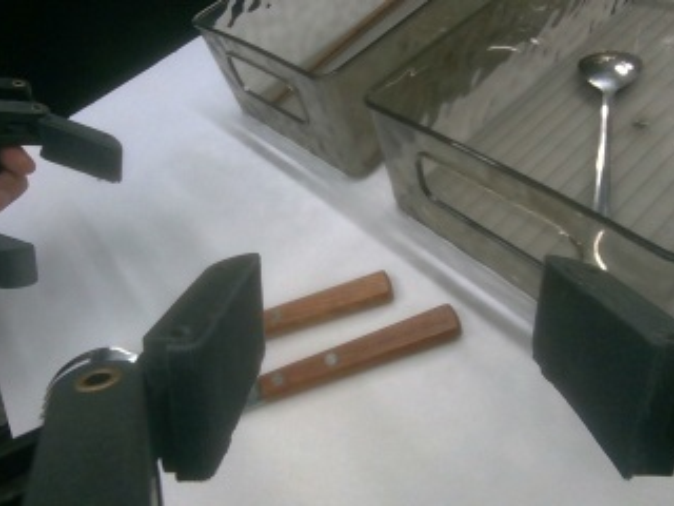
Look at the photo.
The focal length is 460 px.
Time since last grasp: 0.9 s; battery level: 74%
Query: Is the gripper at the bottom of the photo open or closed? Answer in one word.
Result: Open
Query: Depth of the knife handle @ [365, 351] from the viewer? [inches] Tell me briefly.
Result: The knife handle @ [365, 351] is at a depth of 8.3 in.
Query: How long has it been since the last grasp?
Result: 0.9 s
Query: Does the point at [561, 222] or the spot @ [327, 304] sit farther from the camera? Use a full sentence.
Result: For the point at [561, 222] versus the spot @ [327, 304], the deeper object is the spot @ [327, 304].
Query: Tell me how far it is between the spot @ [327, 304] and the knife handle @ [365, 351]. [inches] Use a full sentence.
Result: The spot @ [327, 304] and the knife handle @ [365, 351] are 1.3 in apart.
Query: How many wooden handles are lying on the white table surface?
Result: There are two wooden handles on the white surface.
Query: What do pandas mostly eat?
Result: Pandas mostly eat bamboo.
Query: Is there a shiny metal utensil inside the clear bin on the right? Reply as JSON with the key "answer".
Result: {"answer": "yes"}
